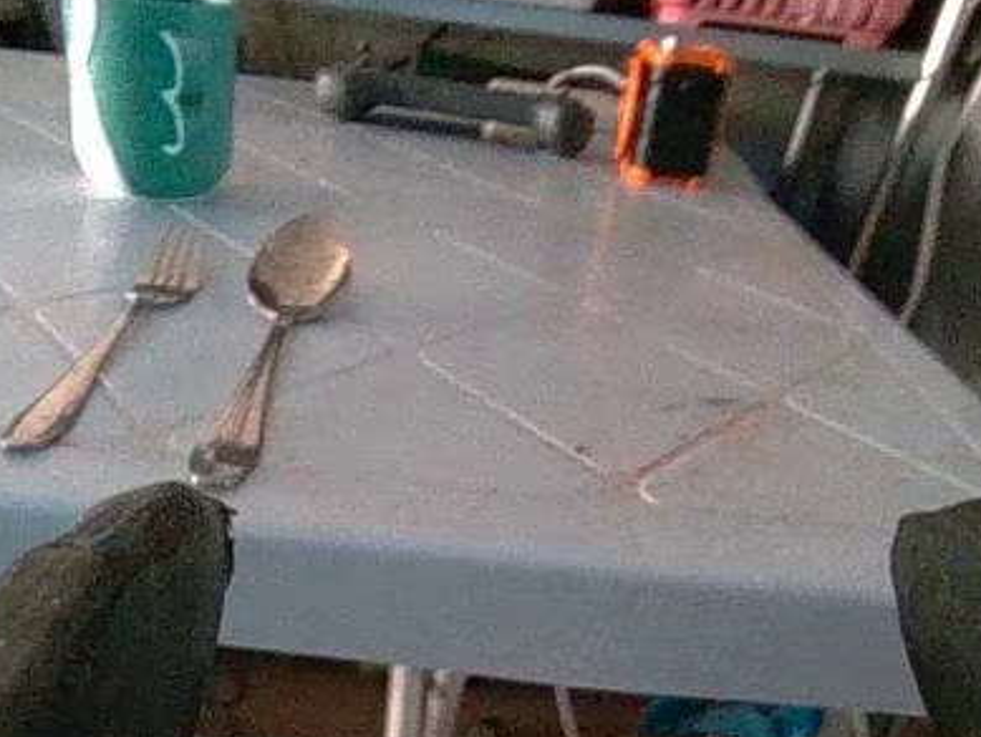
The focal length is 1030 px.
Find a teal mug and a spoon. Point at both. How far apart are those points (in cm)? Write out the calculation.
Teal mug: at (150, 54), depth ≈ 47.0 cm
Spoon: at (301, 263), depth ≈ 41.1 cm
Offset across the image ≈ 13.4 cm
Depth offset = 47.0 - 41.1 = 5.9 cm
Distance = sqrt(offset across the image^2 + depth offset^2) = sqrt(13.4^2 + 5.9^2) = 14.6 cm
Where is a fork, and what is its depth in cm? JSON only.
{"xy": [172, 276], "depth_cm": 42.1}
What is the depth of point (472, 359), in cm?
38.7
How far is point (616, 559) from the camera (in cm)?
27.7
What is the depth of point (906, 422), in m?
0.390
